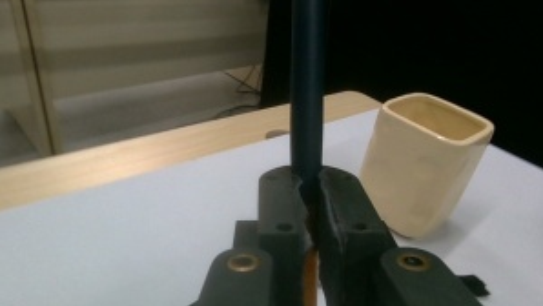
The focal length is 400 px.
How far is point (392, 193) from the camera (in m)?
0.354
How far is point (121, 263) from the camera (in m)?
0.302
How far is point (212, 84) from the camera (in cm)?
210.4
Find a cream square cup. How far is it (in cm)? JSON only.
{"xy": [430, 139], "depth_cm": 31.3}
